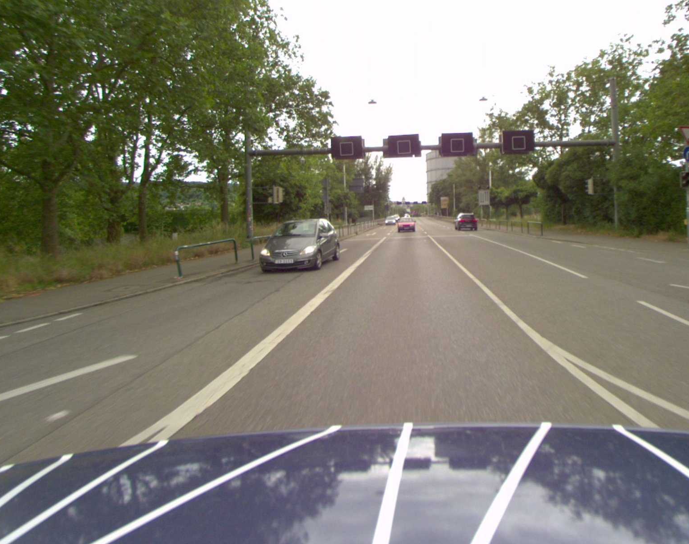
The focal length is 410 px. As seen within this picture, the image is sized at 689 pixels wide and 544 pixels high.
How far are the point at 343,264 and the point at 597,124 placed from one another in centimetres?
2327

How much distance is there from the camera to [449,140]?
70.6 feet

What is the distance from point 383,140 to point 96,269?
51.0 feet

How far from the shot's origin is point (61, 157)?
14831 mm

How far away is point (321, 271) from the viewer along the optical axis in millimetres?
13179

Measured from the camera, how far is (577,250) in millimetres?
16316

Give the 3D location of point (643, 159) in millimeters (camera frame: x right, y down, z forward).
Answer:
(16409, -6060, 19503)

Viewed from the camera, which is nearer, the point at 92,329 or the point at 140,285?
the point at 92,329

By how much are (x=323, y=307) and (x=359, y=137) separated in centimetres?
1666

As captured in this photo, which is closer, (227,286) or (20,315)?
(20,315)

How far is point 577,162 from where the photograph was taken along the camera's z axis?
23.6 metres

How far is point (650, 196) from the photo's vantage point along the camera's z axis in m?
17.6

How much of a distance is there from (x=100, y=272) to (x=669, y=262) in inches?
677

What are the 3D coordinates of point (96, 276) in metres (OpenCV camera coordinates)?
(-6.76, 0.00, 12.86)

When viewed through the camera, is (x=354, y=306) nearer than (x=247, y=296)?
Yes

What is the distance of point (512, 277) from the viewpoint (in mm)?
10101

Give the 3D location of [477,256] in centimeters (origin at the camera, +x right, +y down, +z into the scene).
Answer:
(528, -61, 1535)

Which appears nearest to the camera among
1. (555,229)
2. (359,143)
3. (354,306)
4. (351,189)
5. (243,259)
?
(354,306)

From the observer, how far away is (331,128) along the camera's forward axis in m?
29.1

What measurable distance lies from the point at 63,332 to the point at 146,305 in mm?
2023

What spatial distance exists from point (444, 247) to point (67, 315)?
14.9 m

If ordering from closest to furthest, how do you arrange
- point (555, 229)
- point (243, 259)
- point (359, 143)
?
point (243, 259) → point (359, 143) → point (555, 229)

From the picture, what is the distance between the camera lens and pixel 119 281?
13013 millimetres
